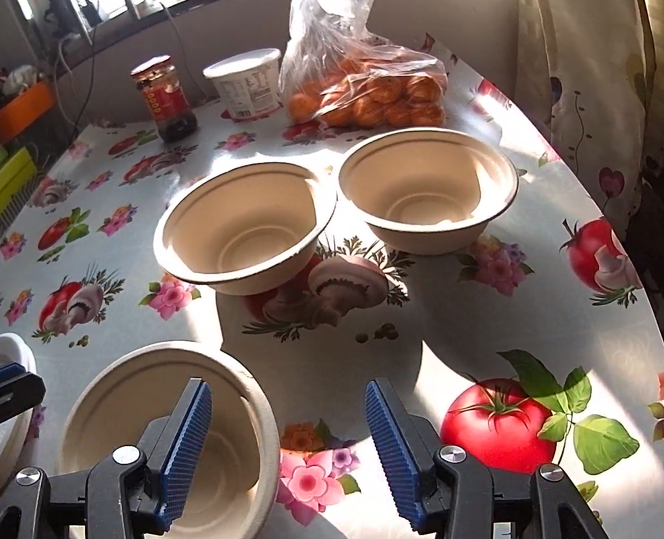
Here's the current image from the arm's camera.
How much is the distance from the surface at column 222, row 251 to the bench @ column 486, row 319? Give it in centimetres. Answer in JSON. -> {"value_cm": 20.4}
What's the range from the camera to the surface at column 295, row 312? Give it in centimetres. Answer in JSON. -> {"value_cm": 23.2}
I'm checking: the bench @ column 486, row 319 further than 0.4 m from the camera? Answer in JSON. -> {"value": false}
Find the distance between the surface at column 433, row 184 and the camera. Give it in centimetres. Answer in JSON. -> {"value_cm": 28.1}
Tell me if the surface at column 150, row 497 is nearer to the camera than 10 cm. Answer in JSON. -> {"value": true}
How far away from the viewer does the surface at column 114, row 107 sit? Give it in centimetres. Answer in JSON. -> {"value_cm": 63.8}
